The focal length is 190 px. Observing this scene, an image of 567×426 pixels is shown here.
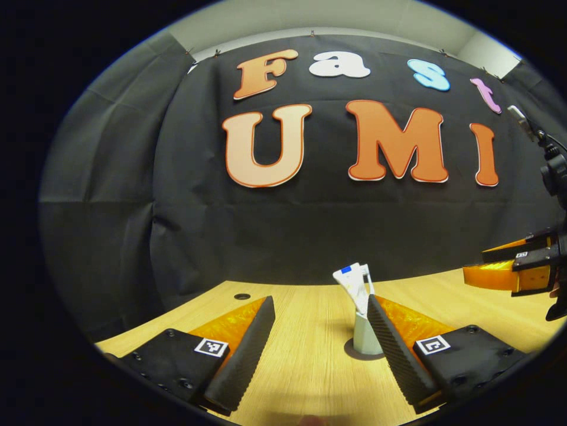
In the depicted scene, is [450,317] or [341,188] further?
[341,188]

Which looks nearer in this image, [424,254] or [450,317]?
[450,317]

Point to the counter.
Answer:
(307, 367)

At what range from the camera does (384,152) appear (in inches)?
20.45

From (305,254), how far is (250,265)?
213 mm

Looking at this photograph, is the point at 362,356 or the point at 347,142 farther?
the point at 347,142

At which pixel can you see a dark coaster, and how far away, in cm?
[348,349], 25.7 cm

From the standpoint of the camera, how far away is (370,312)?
0.381 feet

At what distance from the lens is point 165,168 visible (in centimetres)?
57.7

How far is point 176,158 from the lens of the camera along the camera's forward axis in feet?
1.97

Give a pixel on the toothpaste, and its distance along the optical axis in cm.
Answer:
[353,284], 29.0 cm

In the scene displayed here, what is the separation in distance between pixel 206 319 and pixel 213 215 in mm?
412

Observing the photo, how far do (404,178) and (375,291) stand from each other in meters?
0.44

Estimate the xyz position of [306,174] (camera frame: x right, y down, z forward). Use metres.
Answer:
(0.072, -0.138, 0.589)

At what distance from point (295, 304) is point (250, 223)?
33.7cm

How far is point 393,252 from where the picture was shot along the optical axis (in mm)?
555

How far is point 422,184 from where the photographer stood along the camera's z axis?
0.50m

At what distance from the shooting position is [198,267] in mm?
671

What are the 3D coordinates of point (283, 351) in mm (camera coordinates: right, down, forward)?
(-17, 298, 273)

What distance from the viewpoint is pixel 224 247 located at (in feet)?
2.26
